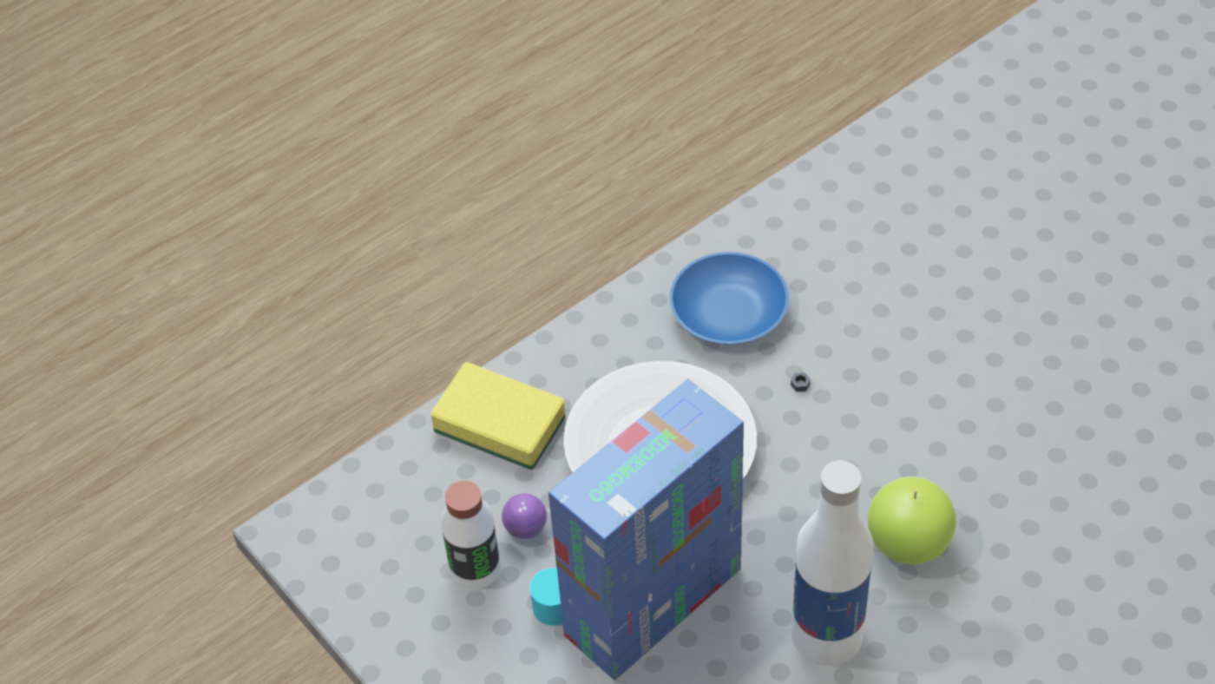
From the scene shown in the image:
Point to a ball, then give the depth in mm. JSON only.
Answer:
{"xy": [524, 516], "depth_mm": 1757}

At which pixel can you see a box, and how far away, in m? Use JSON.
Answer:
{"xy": [649, 527], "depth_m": 1.573}

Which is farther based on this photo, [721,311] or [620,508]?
[721,311]

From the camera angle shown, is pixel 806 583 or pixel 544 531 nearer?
pixel 806 583

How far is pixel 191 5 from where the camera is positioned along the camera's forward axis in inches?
129.99

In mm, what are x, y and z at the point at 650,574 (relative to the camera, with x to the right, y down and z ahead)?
(34, 185, 1624)

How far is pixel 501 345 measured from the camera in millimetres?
2838

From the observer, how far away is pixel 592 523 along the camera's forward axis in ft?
5.037

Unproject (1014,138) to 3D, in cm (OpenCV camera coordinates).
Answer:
(41.1, -20.6, 206.3)

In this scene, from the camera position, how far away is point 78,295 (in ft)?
9.596

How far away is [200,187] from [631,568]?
5.370 feet

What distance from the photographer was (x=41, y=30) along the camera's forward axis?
3278 mm

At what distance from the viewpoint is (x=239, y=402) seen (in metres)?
2.793

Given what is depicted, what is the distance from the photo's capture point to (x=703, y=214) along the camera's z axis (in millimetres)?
2975

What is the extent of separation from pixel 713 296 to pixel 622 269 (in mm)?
976

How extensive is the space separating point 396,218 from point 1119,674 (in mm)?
1570

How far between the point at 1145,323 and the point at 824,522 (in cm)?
50.6

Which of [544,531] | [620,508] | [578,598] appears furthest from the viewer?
[544,531]

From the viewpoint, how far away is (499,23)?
324.6cm
